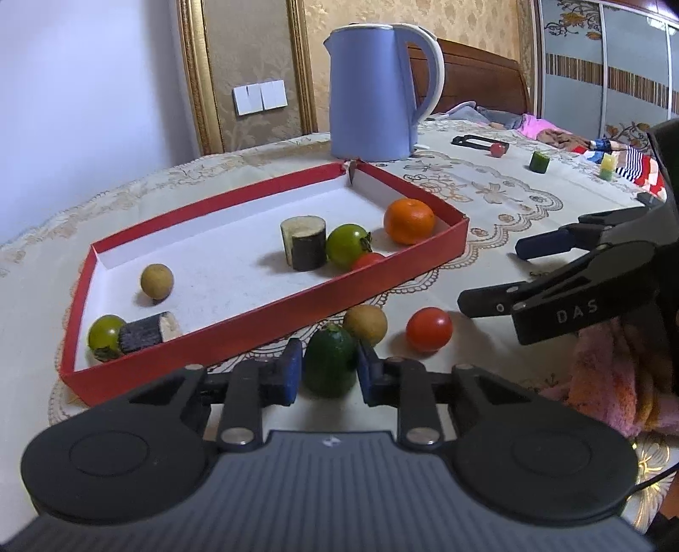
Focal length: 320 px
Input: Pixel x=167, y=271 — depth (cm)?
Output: 22.4 cm
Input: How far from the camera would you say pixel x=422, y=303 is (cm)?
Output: 21.1 cm
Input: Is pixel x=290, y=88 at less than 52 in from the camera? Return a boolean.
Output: True
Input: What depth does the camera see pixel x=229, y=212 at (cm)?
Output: 31.8 cm
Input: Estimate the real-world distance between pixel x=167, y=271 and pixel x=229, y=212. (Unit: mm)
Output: 114 mm
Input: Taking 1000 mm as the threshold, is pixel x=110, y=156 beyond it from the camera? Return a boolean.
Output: False
